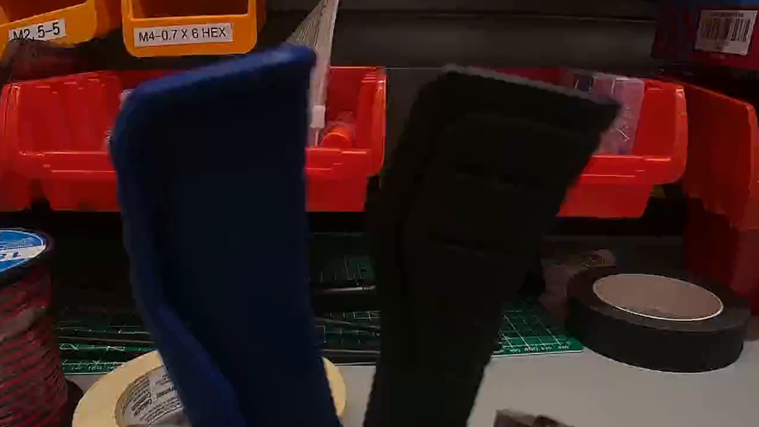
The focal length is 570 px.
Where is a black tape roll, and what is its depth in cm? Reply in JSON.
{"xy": [671, 321], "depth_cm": 31.7}
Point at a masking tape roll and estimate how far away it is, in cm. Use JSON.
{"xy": [131, 398], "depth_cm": 24.7}
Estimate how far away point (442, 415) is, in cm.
10.1
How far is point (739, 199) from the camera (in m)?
0.303
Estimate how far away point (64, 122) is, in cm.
32.1
